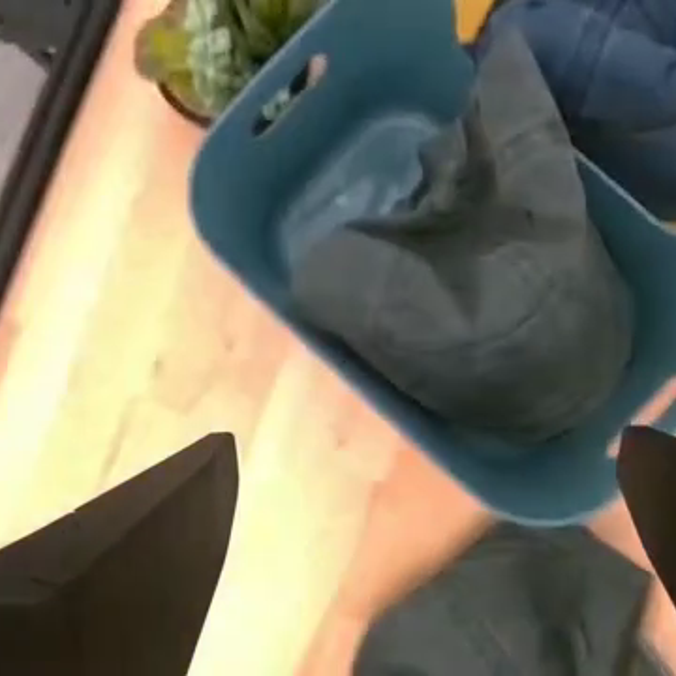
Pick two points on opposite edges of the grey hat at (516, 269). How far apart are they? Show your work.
Real size ≈ 17.2 cm
Edges: (421, 183), (622, 366)
Apparent size = √((622 - 421)² + (366 - 183)²) = 272 px
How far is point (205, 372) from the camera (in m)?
0.431
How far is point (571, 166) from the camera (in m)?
0.297
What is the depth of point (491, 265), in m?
0.321
